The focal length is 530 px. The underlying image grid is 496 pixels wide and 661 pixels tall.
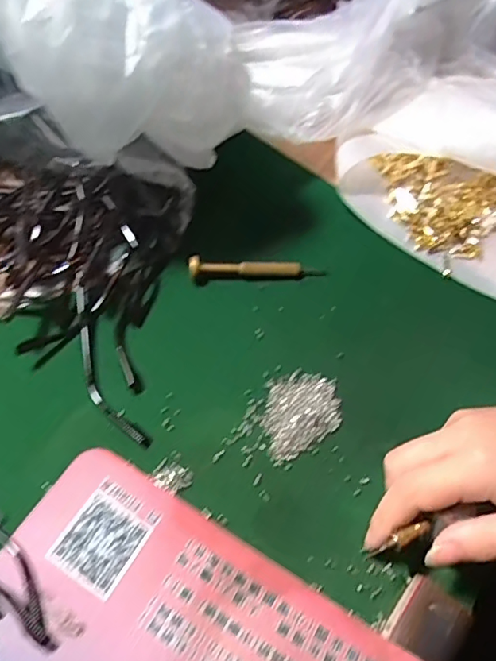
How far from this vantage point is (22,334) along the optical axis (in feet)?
1.084

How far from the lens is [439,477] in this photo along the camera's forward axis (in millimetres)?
249

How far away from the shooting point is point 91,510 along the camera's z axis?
28.1 cm

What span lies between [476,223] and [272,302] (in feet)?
0.555

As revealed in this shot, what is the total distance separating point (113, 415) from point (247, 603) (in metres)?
0.125

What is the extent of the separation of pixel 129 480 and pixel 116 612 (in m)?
0.063

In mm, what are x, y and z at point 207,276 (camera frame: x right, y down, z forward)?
(-27, -36, 355)

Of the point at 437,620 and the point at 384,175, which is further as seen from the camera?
the point at 384,175

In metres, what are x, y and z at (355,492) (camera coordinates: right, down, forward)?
(0.061, 0.091, 0.299)

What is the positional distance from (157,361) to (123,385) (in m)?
0.026

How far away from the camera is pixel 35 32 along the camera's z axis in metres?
0.249

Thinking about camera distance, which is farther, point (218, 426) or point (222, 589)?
point (218, 426)

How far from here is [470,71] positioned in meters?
0.444

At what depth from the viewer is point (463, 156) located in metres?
0.387

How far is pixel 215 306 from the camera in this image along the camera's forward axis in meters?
0.350

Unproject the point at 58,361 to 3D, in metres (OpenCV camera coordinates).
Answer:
(-0.115, 0.019, 0.322)

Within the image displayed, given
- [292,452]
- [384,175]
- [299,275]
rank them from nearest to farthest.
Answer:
[292,452], [299,275], [384,175]

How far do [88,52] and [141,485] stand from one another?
0.728 feet

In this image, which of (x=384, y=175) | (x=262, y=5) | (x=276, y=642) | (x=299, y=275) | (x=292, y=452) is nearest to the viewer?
(x=276, y=642)

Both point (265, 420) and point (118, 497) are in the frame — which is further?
point (265, 420)

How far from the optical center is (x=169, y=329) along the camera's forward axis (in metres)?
0.340

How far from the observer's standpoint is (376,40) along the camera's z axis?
0.403m
